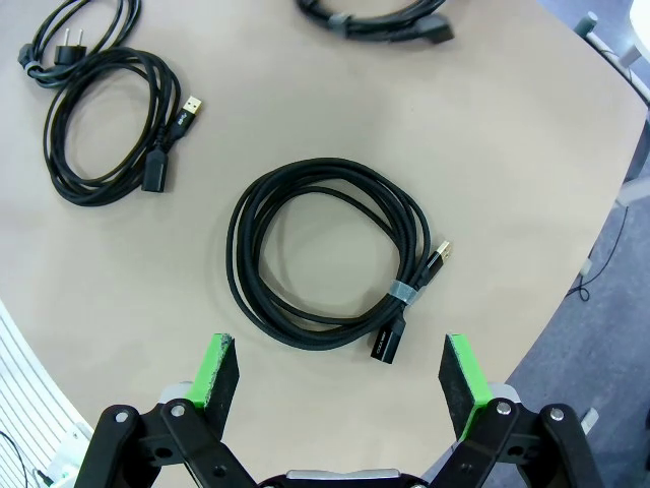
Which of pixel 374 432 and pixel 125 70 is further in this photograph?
pixel 125 70

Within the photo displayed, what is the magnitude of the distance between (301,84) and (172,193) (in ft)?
0.444

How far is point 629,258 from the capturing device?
106.2cm

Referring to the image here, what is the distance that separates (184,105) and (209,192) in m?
0.080

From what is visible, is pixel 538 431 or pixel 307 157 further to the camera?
pixel 307 157

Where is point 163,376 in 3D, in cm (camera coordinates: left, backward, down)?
(13.0, -26.1, 10.0)

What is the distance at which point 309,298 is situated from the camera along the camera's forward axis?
10.19 inches

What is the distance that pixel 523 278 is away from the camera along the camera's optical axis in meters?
0.250

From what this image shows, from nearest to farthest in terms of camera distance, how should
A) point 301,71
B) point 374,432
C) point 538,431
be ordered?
point 538,431
point 374,432
point 301,71

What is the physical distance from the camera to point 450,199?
0.259m

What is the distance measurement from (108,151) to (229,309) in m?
0.183

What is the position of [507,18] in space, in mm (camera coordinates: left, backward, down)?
(-172, -269, -222)

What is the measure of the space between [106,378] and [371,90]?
1.074ft

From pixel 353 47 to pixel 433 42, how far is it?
68mm

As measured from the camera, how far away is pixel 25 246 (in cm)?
28.2

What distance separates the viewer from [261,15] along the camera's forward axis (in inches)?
11.15

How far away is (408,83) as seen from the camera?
26.9 centimetres

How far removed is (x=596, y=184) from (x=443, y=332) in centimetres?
18.9

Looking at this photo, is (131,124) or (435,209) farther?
(131,124)

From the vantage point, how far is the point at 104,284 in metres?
0.271

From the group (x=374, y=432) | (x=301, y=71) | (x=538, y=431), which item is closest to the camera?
(x=538, y=431)

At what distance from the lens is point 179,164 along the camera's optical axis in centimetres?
27.5

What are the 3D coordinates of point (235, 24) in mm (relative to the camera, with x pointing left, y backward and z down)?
(84, -284, -207)
